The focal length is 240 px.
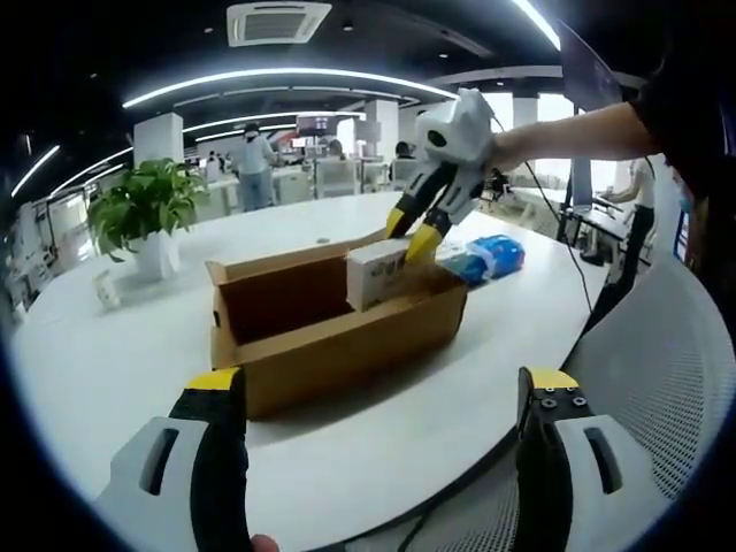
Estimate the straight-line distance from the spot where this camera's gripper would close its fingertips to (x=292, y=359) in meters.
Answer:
0.101

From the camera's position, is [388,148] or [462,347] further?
[388,148]

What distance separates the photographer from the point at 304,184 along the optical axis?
10.020 ft

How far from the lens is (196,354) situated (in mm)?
264

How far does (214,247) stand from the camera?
0.622 m

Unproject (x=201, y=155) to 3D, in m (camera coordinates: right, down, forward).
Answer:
(-4.701, -2.976, 4.741)

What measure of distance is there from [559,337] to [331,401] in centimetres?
34.9

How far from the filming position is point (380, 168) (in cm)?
405.1

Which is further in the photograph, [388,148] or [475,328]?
[388,148]

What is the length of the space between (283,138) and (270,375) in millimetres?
6787

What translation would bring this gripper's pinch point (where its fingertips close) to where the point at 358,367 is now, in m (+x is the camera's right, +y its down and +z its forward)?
(-0.018, 0.053, 0.114)

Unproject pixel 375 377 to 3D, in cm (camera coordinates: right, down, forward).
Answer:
(-0.3, 12.7, 26.2)

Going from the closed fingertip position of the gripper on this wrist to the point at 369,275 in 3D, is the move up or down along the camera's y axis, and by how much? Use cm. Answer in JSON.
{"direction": "up", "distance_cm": 4.3}

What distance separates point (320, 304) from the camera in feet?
1.164

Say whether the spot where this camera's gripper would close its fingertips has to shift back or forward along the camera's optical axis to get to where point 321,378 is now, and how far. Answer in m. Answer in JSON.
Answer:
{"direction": "forward", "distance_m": 0.094}

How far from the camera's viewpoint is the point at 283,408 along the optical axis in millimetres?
211

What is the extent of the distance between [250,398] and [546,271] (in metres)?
0.628

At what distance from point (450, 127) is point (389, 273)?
162mm

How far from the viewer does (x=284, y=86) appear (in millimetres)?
3947

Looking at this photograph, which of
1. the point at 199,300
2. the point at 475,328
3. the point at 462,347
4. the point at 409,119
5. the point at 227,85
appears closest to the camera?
the point at 462,347

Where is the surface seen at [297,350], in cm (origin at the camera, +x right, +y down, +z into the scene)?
(-6.8, 6.9, 18.9)

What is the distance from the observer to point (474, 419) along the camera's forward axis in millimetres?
206

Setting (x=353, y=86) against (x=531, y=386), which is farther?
(x=353, y=86)

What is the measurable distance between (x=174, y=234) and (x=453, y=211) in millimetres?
666

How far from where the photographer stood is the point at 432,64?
3614 mm

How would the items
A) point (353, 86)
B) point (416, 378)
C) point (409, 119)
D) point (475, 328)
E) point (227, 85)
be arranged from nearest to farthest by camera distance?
point (416, 378), point (475, 328), point (227, 85), point (353, 86), point (409, 119)

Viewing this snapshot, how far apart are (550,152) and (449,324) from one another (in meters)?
0.268
